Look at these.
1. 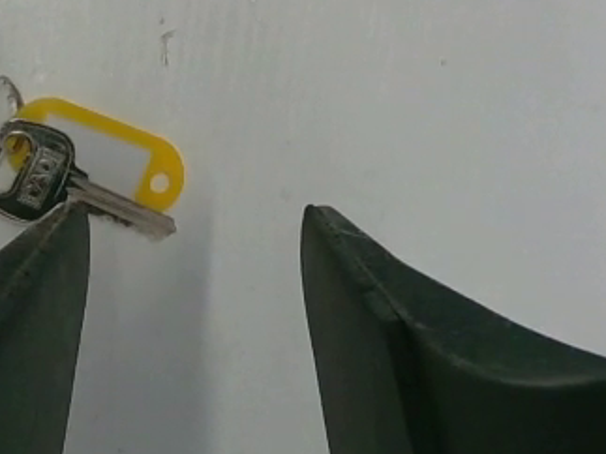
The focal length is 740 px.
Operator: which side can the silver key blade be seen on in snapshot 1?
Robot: Left.
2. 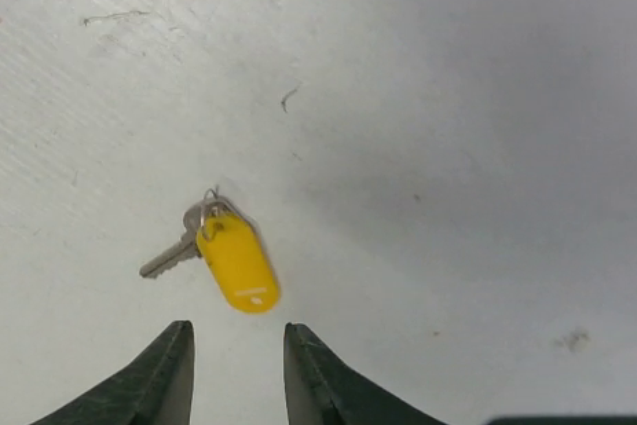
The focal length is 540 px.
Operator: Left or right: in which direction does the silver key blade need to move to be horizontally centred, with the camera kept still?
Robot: Right.
